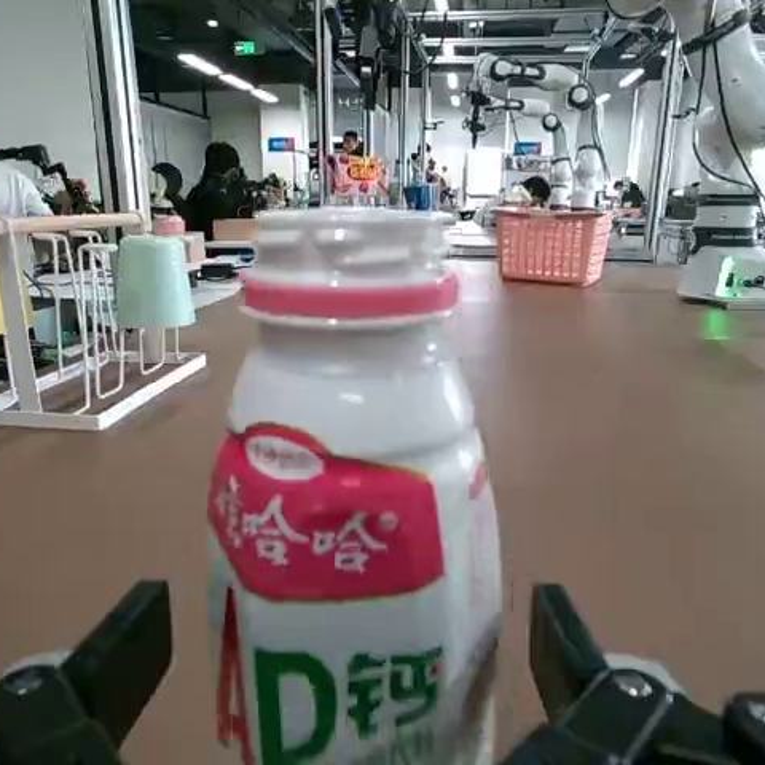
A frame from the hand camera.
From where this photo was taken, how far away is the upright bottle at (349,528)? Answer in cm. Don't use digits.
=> Ten centimetres
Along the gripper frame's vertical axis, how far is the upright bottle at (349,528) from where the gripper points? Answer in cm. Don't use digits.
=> Up by four centimetres
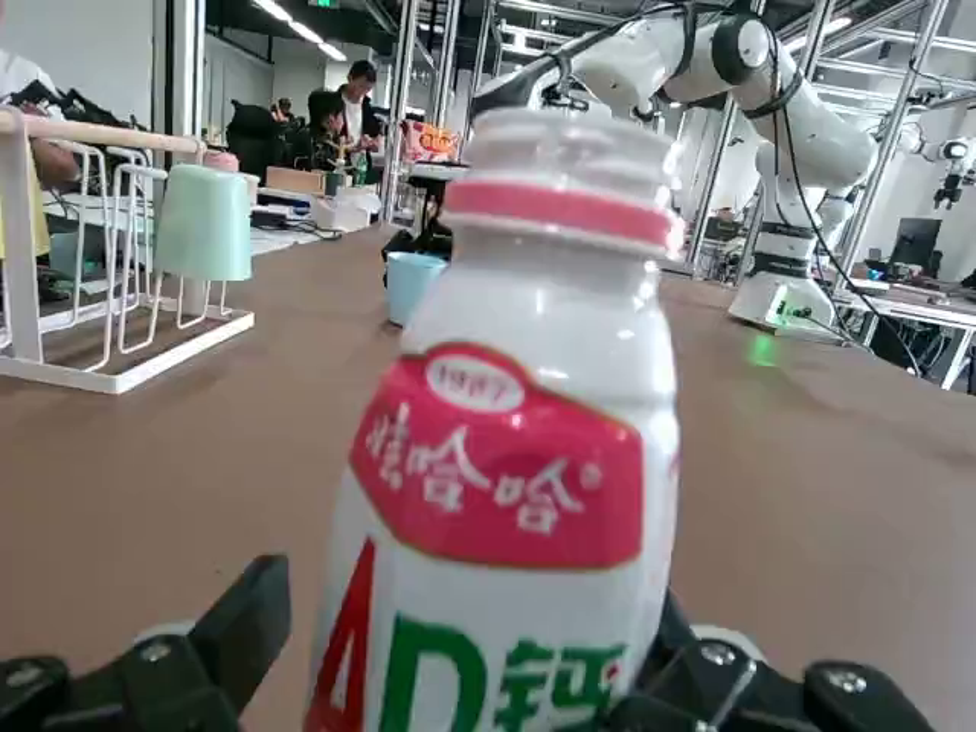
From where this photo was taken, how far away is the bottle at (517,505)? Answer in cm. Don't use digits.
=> Eight centimetres
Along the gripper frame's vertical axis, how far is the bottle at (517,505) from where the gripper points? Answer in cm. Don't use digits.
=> Up by four centimetres
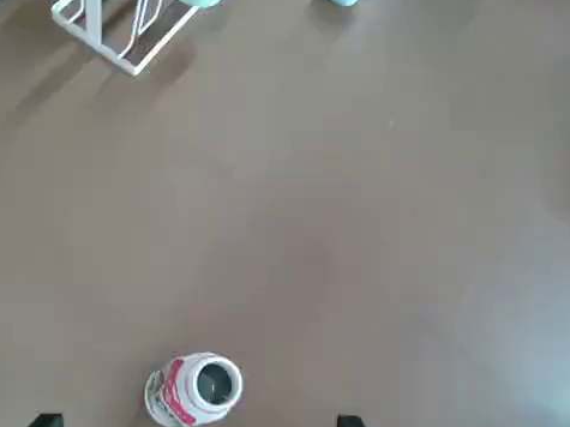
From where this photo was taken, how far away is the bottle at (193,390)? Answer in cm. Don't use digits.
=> Thirty-two centimetres
